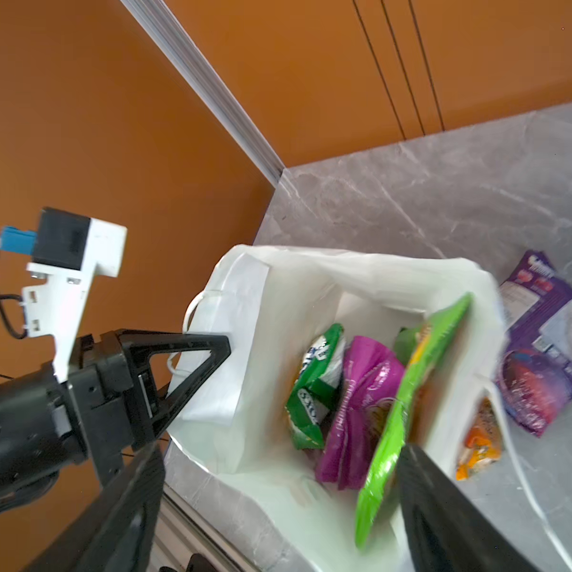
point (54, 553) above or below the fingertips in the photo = below
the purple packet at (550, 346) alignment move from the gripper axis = right 11.1 inches, down 4.7 inches
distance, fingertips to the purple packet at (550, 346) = 14.4 inches
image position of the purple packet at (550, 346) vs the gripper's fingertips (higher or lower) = higher
